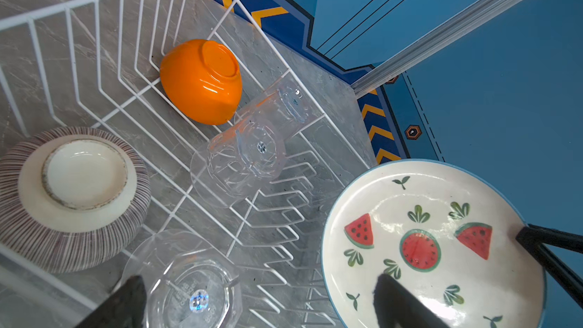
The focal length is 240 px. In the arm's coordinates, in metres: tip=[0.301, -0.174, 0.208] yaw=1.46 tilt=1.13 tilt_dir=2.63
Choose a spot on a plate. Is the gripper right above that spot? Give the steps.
Plate: pixel (421, 223)
Spot straight below the gripper: (171, 294)
Error right in the picture: about 0.242 m
Error up in the picture: about 0.064 m
Picture right, in the arm's axes = (cos(yaw), sin(yaw)) = (cos(1.46), sin(1.46)) = (0.111, 0.994)
Picture up, in the arm's axes = (-sin(yaw), cos(yaw)) = (-0.994, 0.111)
Move = error right * picture right + error up * picture up = 0.242 * (0.111, 0.994) + 0.064 * (-0.994, 0.111) = (-0.037, 0.248) m
New position = tip + move = (0.301, -0.174) + (-0.037, 0.248) = (0.264, 0.074) m
Distance to move = sqrt((-0.037)^2 + 0.248^2) = 0.251 m
Lined up (within 0.02 m)? 0.251 >= 0.02, so no
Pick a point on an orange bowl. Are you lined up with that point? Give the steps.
Orange bowl: pixel (201, 80)
Spot straight below the gripper: (171, 294)
Error right in the picture: about 0.011 m
Error up in the picture: about 0.211 m
Picture right, in the arm's axes = (cos(yaw), sin(yaw)) = (cos(1.46), sin(1.46)) = (0.111, 0.994)
Picture up, in the arm's axes = (-sin(yaw), cos(yaw)) = (-0.994, 0.111)
Move = error right * picture right + error up * picture up = 0.011 * (0.111, 0.994) + 0.211 * (-0.994, 0.111) = (-0.209, 0.034) m
New position = tip + move = (0.301, -0.174) + (-0.209, 0.034) = (0.092, -0.140) m
Distance to move = sqrt((-0.209)^2 + 0.034^2) = 0.212 m
Lined up (within 0.02 m)? 0.212 >= 0.02, so no
